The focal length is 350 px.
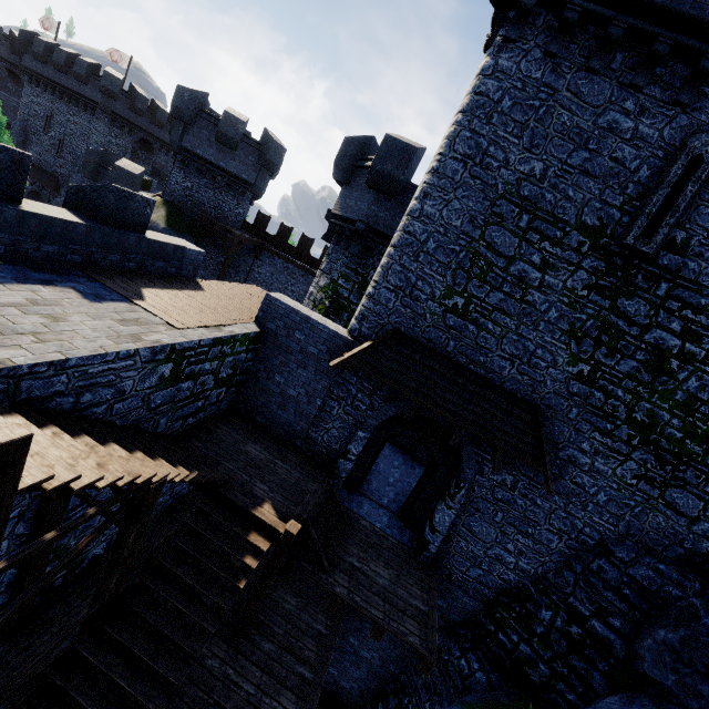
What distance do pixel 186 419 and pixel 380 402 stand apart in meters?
5.20

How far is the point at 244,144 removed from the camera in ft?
75.9

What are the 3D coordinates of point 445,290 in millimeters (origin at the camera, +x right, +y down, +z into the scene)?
(2439, -1700, 9461)

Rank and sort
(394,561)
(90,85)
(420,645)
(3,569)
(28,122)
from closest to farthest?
(3,569) → (420,645) → (394,561) → (90,85) → (28,122)

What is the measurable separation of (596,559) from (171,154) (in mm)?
50729

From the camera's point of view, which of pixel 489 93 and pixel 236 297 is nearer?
pixel 489 93

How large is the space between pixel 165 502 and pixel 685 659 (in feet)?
42.5

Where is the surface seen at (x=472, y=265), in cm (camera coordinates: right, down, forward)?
(307, -232, 922)

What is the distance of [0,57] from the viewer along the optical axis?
127 ft

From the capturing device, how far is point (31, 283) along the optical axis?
658 cm

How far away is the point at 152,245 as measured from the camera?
9797 mm

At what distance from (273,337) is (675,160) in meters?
10.7

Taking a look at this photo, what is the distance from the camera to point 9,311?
541 centimetres

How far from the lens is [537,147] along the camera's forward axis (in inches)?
335

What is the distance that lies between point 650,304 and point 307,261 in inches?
863

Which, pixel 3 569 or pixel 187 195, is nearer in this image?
pixel 3 569

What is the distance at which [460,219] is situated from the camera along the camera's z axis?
914 centimetres

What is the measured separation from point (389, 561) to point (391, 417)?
393 cm

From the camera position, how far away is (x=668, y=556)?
9.05 m

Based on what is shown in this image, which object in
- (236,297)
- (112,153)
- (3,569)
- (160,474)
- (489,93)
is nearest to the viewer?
(3,569)

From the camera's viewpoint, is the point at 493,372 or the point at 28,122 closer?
the point at 493,372

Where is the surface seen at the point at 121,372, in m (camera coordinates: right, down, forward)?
(-4.03, 0.32, 6.12)

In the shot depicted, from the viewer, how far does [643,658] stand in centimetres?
783
